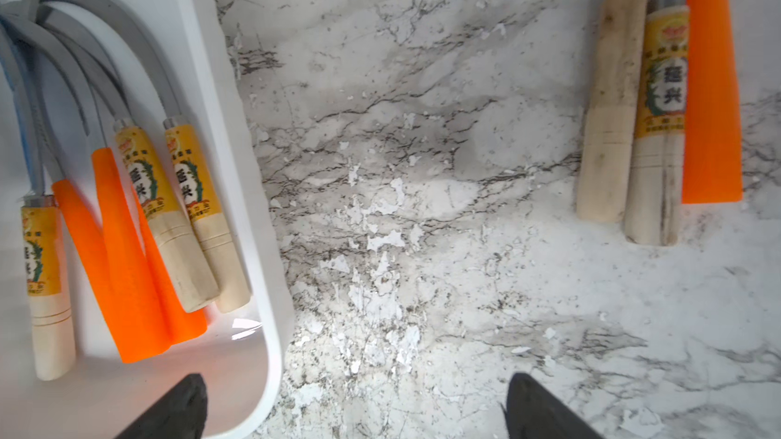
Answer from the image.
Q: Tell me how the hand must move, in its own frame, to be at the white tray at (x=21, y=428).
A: 0.228 metres left, 0.132 metres down, 0.068 metres forward
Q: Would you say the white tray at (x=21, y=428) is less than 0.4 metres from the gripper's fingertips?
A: Yes
